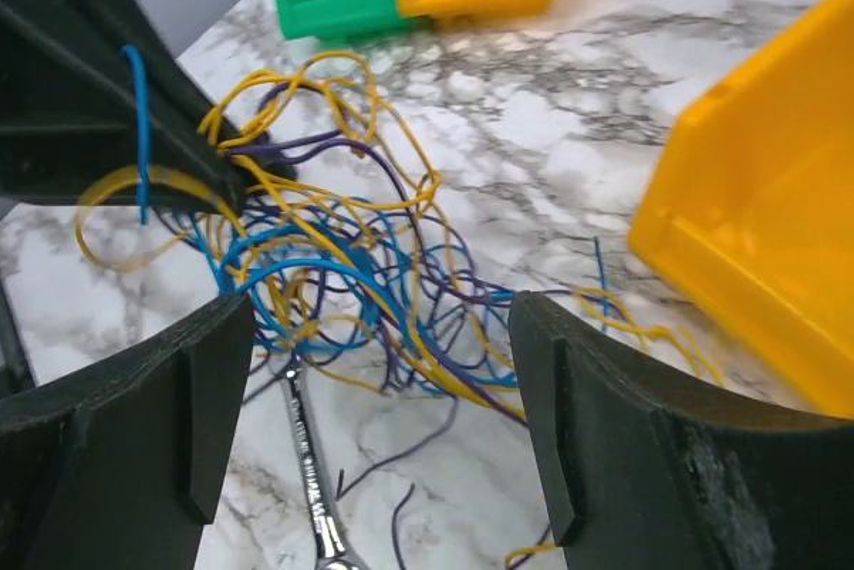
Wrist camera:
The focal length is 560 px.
Relative to the gripper, the yellow bin at (745, 222) is on the right.
Seen from the camera, the yellow bin at (745, 222) lies at a depth of 25.5 cm.
